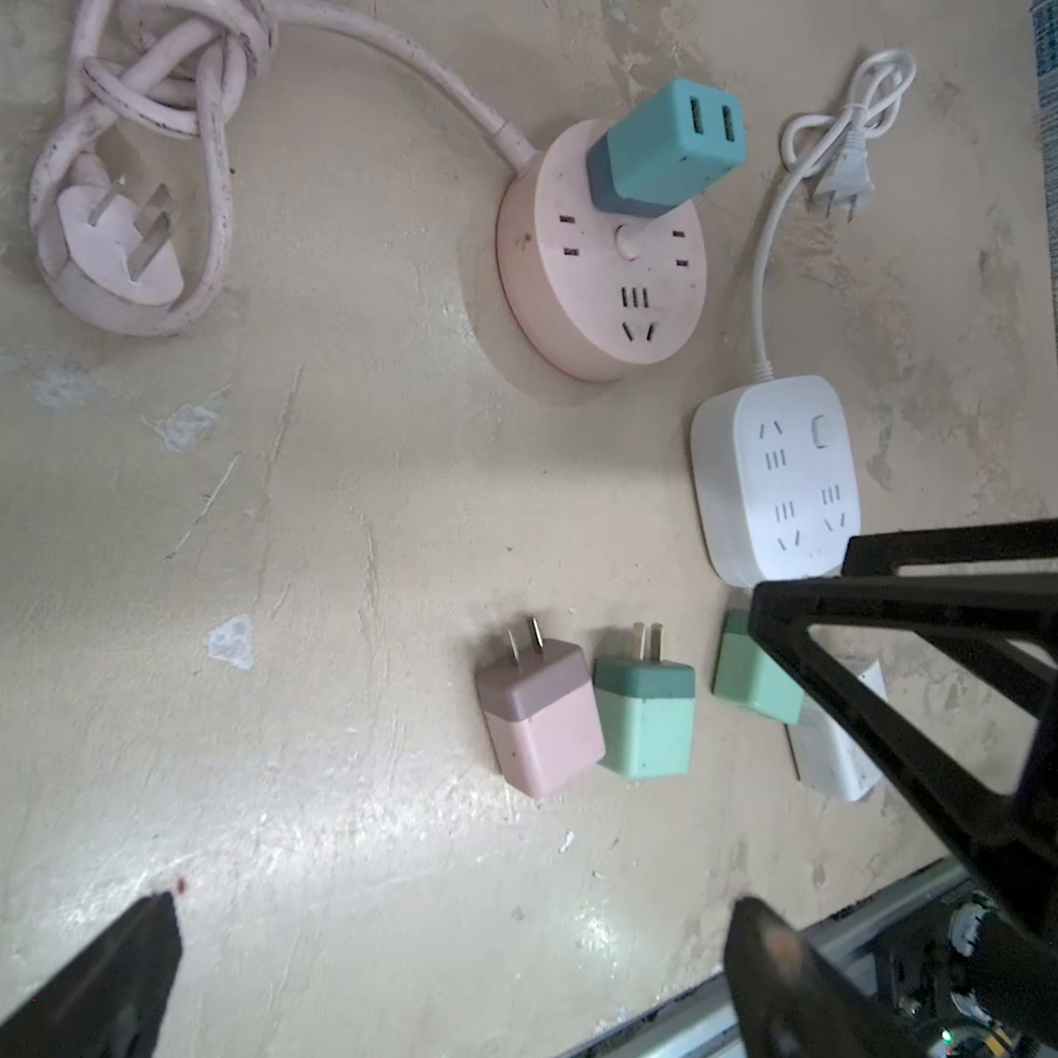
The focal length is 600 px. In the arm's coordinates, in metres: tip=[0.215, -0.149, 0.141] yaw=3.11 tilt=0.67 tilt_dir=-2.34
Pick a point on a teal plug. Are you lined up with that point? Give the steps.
Teal plug: at (660, 149)
Going straight down, the gripper lands at: (270, 681)
Gap right in the image ≈ 0.127 m
Gap up in the image ≈ 0.179 m
Image right, in the arm's axes = (cos(yaw), sin(yaw)) = (cos(3.11), sin(3.11)) = (-1.000, 0.032)
Image up, in the arm's axes = (-sin(yaw), cos(yaw)) = (-0.032, -1.000)
Move = gap right × image right + gap up × image up = 0.127 × (-1.000, 0.032) + 0.179 × (-0.032, -1.000) = (-0.133, -0.175) m
New position = tip + move = (0.215, -0.149) + (-0.133, -0.175) = (0.082, -0.324) m
Distance to move = √((-0.133)² + (-0.175)²) = 0.220 m
Lined up (within 0.02 m)? 0.220 ≥ 0.02, so no
